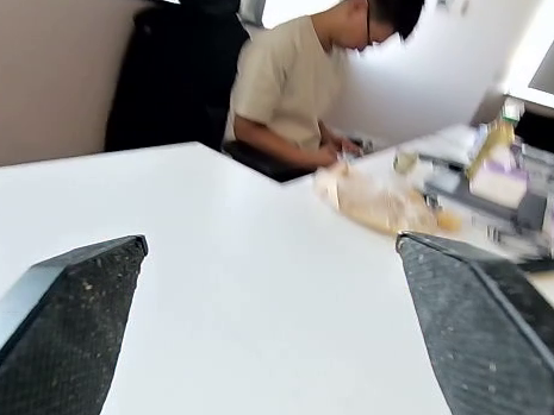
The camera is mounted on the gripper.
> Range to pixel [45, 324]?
Approximately 0.057 m.
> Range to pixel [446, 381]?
Approximately 0.075 m.
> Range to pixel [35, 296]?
Approximately 0.059 m.
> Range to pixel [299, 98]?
Approximately 1.071 m.
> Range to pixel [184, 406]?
Approximately 0.228 m.
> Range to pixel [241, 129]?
Approximately 1.040 m.
